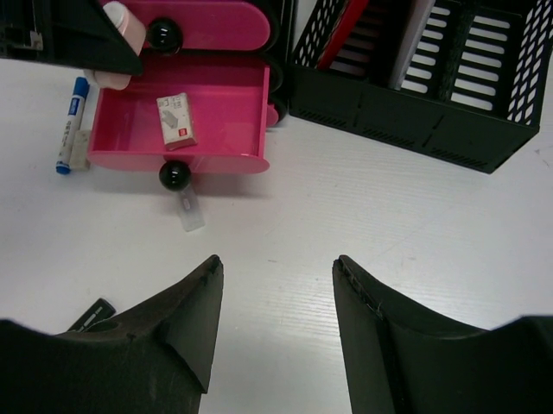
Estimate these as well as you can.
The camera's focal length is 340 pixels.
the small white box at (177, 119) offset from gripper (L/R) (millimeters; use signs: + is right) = -100
